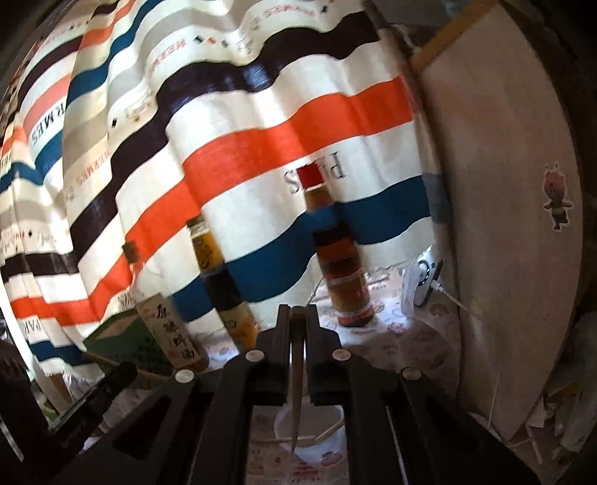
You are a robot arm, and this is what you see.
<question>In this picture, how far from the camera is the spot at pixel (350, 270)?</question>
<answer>about 0.319 meters</answer>
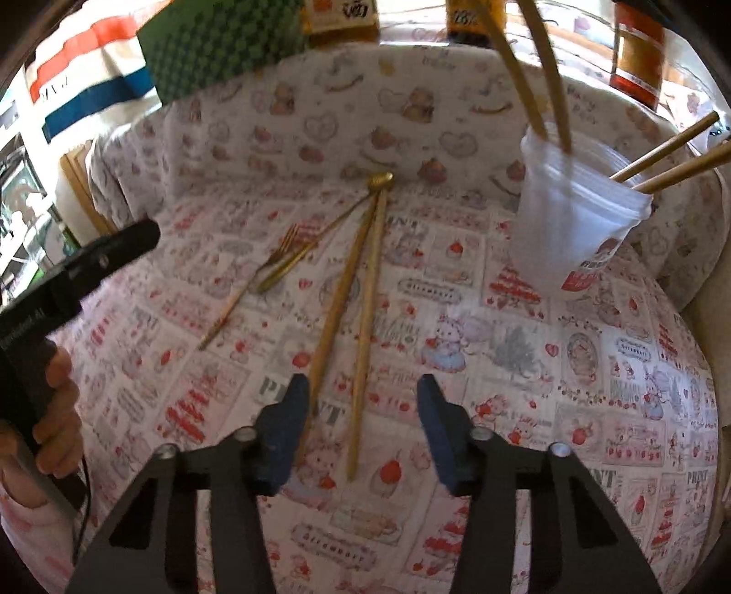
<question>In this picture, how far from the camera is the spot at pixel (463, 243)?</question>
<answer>about 0.208 meters</answer>
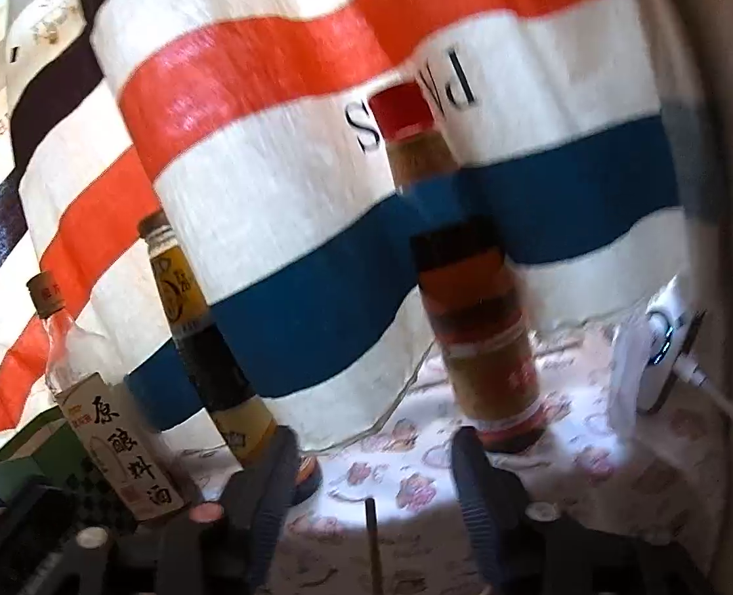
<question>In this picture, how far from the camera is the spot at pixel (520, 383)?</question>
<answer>about 0.244 meters</answer>
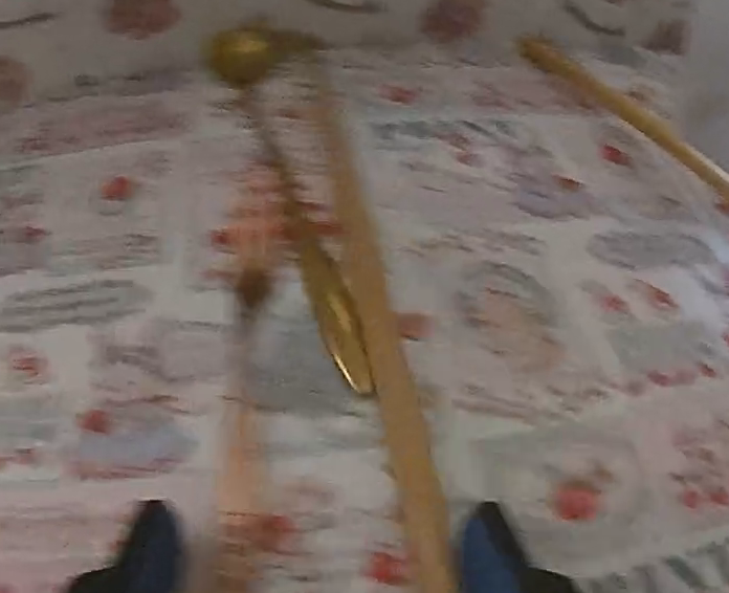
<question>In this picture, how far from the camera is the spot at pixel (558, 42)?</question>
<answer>about 0.284 meters</answer>
